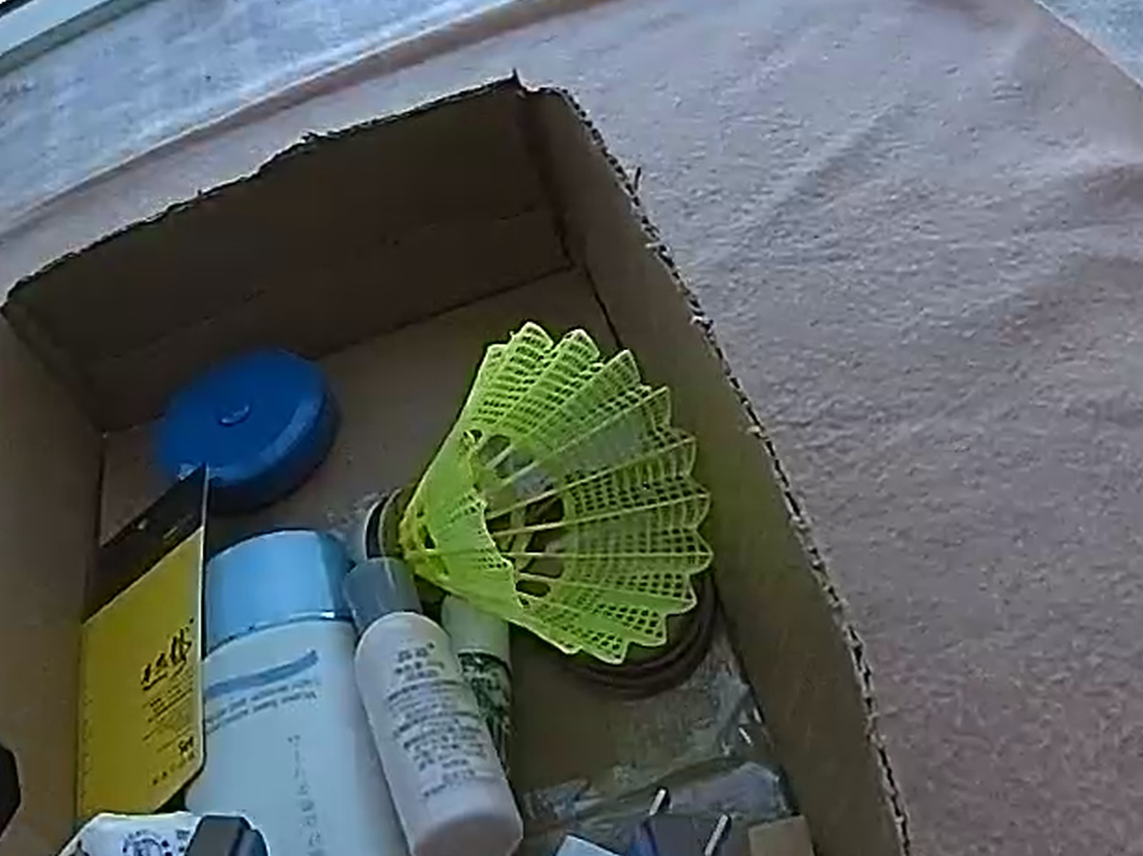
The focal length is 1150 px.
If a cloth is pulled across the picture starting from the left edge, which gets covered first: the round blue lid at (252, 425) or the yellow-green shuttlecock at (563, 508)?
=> The round blue lid.
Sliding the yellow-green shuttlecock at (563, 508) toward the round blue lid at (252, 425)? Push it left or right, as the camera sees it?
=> Left.
